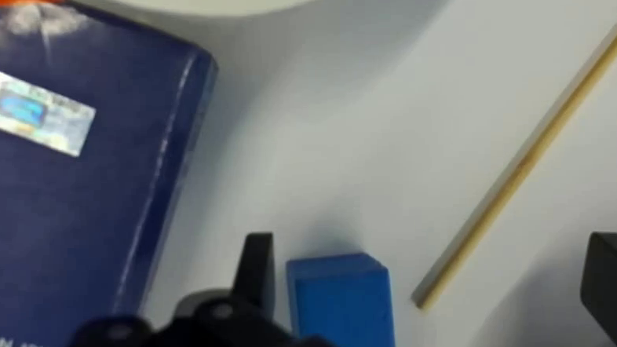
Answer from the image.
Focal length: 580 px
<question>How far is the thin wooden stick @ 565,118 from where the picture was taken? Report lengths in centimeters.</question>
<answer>22.5 centimeters</answer>
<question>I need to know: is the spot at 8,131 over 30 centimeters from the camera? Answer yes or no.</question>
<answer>No</answer>
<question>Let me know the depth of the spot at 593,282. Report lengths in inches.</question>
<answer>6.0 inches</answer>
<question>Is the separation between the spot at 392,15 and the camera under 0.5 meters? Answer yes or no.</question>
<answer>Yes</answer>
